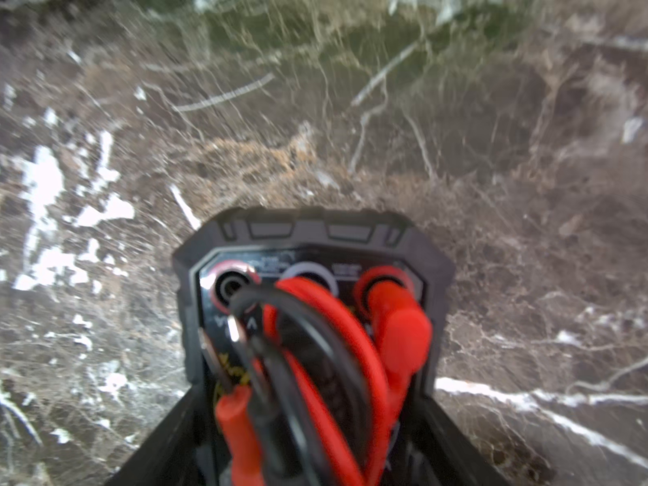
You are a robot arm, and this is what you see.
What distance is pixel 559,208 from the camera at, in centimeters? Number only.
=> 15.0
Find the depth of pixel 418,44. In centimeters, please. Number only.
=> 14.8
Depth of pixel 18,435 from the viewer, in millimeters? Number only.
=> 204
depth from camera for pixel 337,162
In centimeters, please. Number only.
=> 15.8
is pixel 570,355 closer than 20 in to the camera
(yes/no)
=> Yes
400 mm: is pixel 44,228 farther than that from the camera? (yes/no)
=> No
